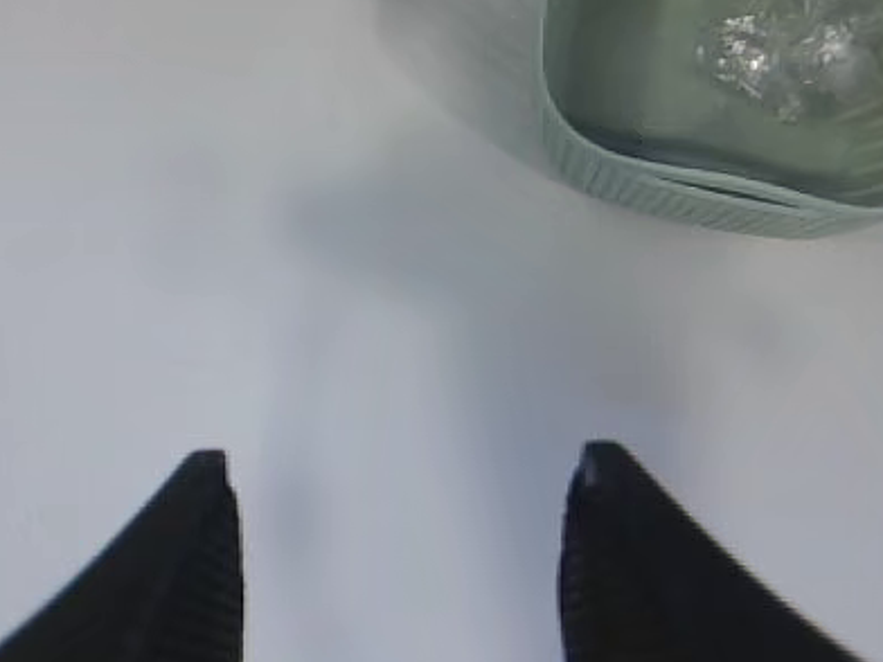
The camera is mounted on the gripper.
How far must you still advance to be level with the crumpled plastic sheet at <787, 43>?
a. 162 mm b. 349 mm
b

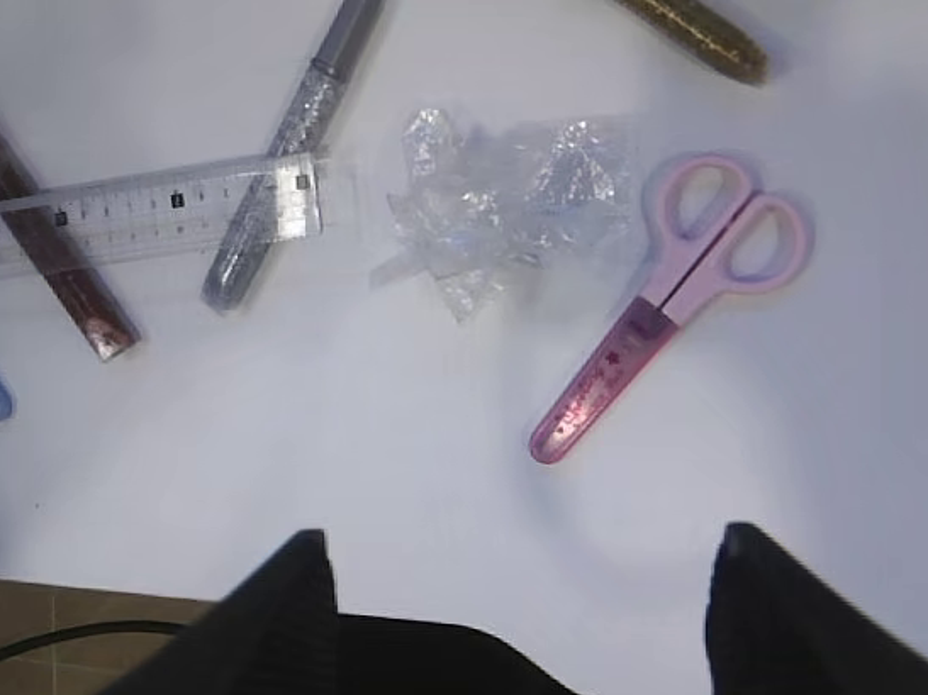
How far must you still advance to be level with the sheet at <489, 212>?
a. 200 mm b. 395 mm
a

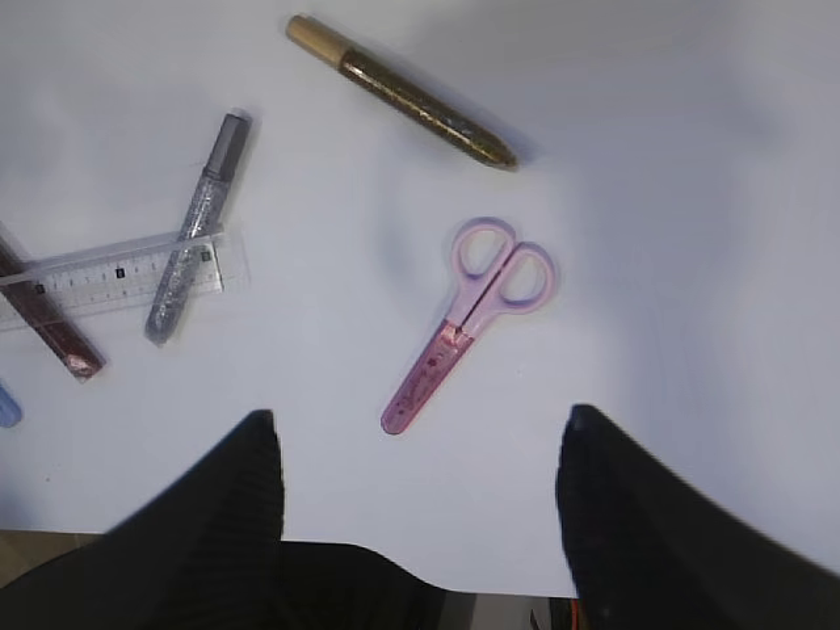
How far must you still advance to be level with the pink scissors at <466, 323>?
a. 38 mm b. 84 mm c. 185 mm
c

